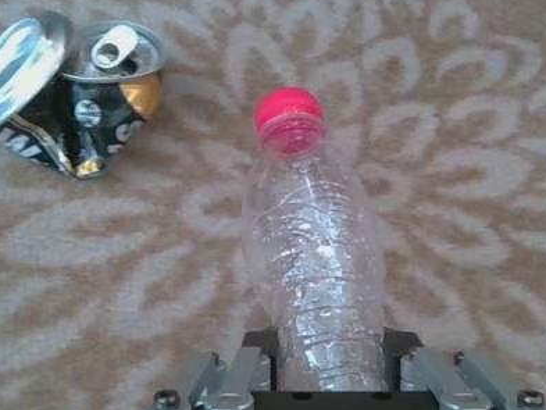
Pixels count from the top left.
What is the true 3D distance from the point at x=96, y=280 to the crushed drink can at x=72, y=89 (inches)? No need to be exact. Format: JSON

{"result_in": 3}

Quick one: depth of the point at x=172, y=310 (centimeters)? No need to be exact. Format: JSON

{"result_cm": 24}

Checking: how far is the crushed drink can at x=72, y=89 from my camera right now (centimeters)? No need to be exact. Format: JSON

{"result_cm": 25}

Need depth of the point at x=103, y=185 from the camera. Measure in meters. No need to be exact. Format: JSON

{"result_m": 0.27}

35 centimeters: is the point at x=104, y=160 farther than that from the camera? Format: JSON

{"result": false}

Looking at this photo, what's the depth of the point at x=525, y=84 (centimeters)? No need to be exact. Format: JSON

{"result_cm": 36}

